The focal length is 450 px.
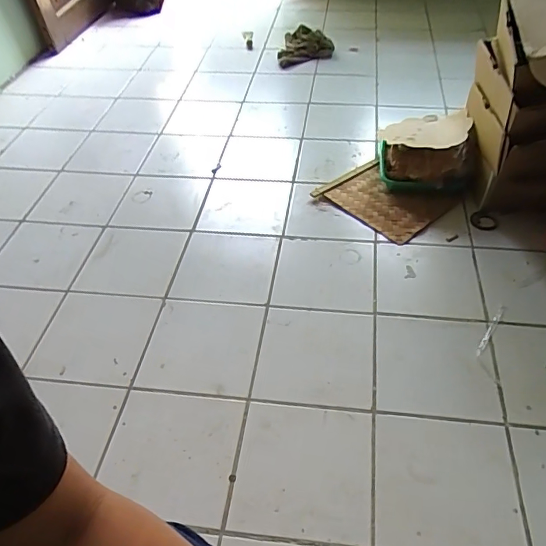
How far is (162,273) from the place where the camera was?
1.014 m

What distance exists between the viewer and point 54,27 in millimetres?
1908

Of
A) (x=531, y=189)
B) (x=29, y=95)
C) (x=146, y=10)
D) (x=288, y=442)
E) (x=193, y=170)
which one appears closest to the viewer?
(x=288, y=442)

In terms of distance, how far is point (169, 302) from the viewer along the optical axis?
94.1cm

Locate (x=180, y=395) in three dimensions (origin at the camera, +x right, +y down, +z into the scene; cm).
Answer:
(-16.3, 21.9, 78.3)

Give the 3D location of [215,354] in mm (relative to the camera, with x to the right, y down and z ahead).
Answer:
(-109, 155, 840)

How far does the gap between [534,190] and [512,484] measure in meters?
0.678

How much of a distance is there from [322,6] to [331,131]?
980mm

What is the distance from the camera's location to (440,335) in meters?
0.842

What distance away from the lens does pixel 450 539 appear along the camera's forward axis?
58.5 centimetres

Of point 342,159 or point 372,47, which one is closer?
point 342,159

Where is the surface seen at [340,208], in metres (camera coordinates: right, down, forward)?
(0.171, -0.158, 1.137)

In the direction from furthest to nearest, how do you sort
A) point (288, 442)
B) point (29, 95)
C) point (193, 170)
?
point (29, 95)
point (193, 170)
point (288, 442)

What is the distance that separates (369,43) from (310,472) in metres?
1.584

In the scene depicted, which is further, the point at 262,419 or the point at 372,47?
the point at 372,47

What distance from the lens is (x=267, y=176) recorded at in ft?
4.080

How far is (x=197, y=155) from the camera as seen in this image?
134.5 centimetres

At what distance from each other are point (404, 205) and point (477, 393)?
52.6 cm

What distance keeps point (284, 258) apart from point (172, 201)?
37.8 centimetres

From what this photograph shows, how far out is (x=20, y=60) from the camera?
1.726 m

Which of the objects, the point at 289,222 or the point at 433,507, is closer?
the point at 433,507

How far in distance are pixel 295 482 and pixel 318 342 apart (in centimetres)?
27.3

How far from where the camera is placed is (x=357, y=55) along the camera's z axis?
5.912 ft
